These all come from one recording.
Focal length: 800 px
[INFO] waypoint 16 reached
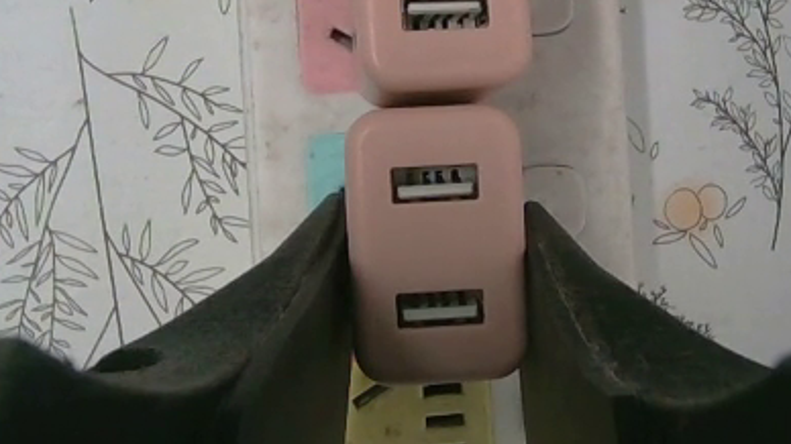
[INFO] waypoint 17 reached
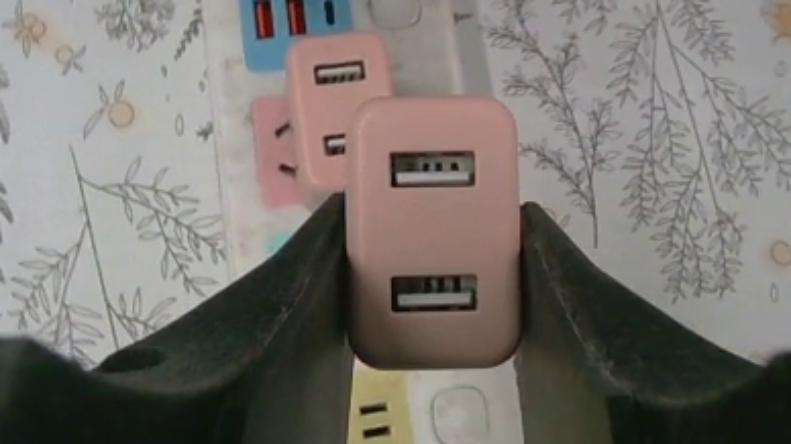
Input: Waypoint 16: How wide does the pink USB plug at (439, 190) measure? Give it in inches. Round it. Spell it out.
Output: One inch.
